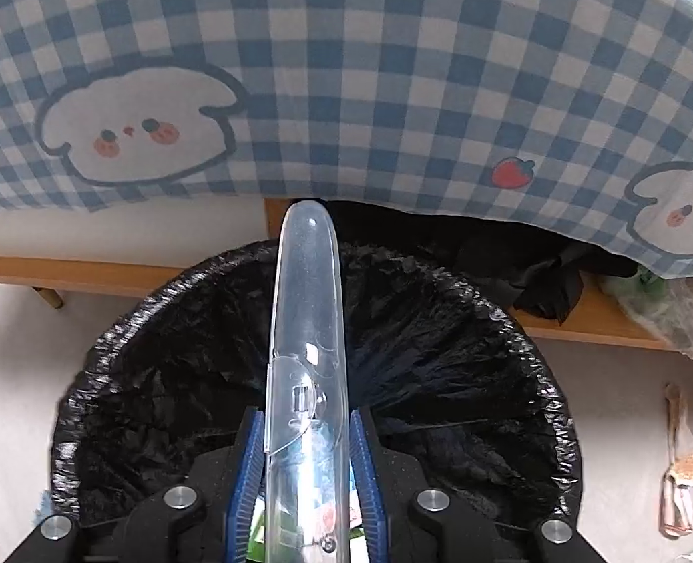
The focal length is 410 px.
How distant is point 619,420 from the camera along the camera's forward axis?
46.1 cm

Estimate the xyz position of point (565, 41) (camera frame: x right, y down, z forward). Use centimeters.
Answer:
(9.2, -10.0, 13.1)

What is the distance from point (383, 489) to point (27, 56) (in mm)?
232

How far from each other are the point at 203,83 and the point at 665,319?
422 millimetres

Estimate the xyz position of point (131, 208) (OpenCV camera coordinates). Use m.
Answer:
(-0.164, -0.060, 0.284)

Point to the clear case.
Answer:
[306, 419]

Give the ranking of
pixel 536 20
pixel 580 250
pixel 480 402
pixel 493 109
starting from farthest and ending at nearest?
pixel 580 250 → pixel 480 402 → pixel 493 109 → pixel 536 20

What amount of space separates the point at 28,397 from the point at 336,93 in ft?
1.80

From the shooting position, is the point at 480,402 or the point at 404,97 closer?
the point at 404,97

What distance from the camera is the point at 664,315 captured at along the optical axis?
1.022 feet

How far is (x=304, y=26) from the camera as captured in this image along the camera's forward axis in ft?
0.47

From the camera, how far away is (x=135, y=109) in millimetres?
172

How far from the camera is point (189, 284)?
23.0 cm

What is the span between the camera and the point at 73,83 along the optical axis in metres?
0.15

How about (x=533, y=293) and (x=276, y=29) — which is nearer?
(x=276, y=29)

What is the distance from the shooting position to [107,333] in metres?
0.21

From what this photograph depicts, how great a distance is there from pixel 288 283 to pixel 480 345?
13.4 cm

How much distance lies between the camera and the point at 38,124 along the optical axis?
17.0cm
